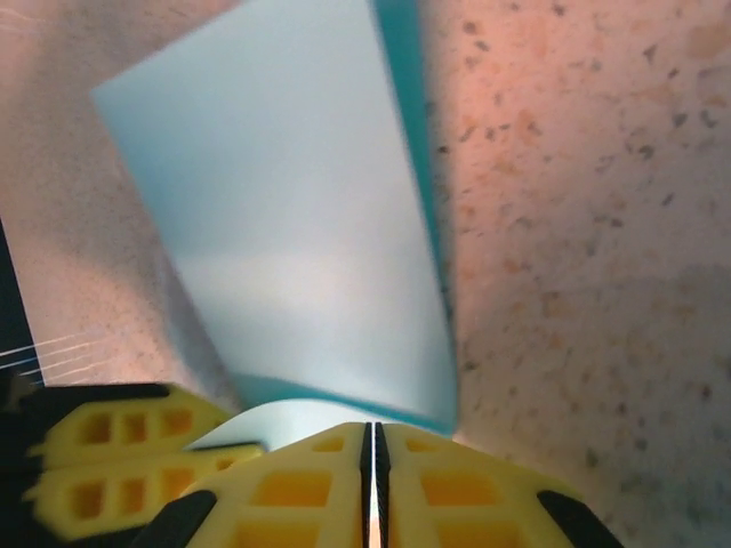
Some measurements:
Suppose you drive the end effector forward by 4cm. Would you still come up short of the blue paper located at (346, 325)? no
What side-to-side motion aligns the claw with the blue paper located at (346, 325)? Use centimeters. 0.7cm to the left
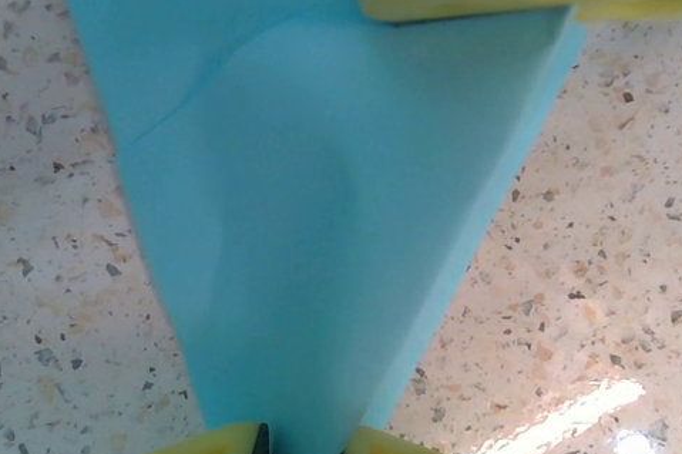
What side-to-side motion aligns the claw with the blue paper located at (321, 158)? Use centimeters. 0.4cm to the right
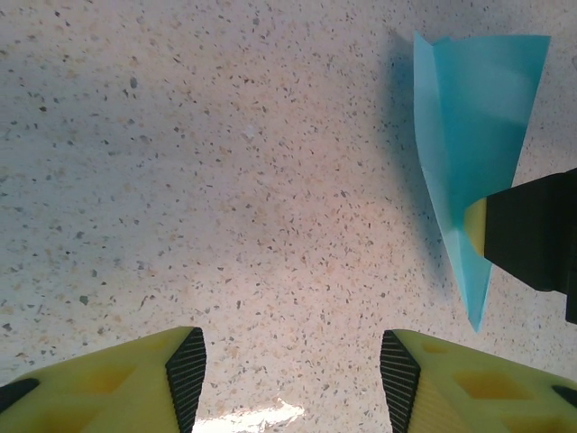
What side-to-side motion aligns the claw with the blue paper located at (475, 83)? Use centimeters. 12.6cm to the right
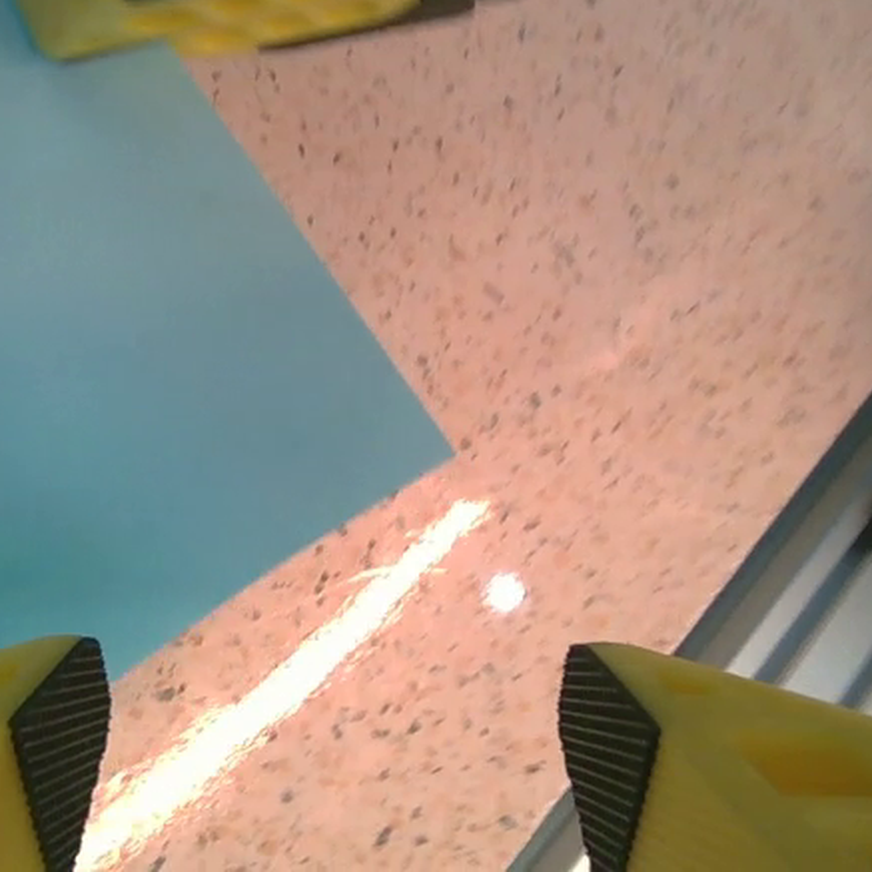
What side-to-side motion aligns the claw with the blue paper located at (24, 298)? Use centimeters. 6.4cm to the left
